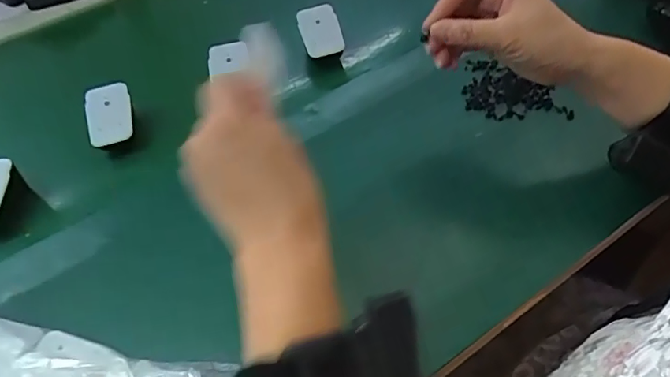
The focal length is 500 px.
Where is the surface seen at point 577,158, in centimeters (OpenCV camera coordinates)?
(22.1, -2.7, 45.5)

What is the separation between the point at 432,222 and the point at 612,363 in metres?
0.185

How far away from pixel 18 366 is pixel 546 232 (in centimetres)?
43.0

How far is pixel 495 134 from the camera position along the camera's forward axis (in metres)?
0.484

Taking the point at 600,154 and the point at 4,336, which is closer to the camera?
the point at 4,336

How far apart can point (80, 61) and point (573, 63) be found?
24.94 inches

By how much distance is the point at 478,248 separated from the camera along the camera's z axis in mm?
464

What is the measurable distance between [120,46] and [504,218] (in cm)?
58.5

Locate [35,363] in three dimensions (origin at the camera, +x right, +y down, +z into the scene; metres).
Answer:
(-0.198, 0.116, 0.333)

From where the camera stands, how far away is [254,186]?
0.275 meters

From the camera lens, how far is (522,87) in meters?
0.504

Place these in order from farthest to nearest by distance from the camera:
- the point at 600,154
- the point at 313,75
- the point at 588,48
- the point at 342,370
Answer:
the point at 313,75 → the point at 600,154 → the point at 588,48 → the point at 342,370

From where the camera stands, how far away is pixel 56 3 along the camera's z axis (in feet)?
2.234

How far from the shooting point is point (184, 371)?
1.108 feet

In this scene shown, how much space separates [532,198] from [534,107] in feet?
0.320

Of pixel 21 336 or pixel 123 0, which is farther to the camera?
pixel 123 0

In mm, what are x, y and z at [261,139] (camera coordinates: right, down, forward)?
(-42, -28, 285)

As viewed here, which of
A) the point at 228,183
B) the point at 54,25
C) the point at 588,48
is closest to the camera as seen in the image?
the point at 228,183

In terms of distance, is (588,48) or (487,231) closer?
(588,48)

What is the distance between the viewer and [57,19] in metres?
0.655

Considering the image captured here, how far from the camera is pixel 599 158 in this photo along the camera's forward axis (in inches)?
17.64

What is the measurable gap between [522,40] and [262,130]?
20.0 cm

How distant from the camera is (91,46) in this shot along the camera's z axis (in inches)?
27.67
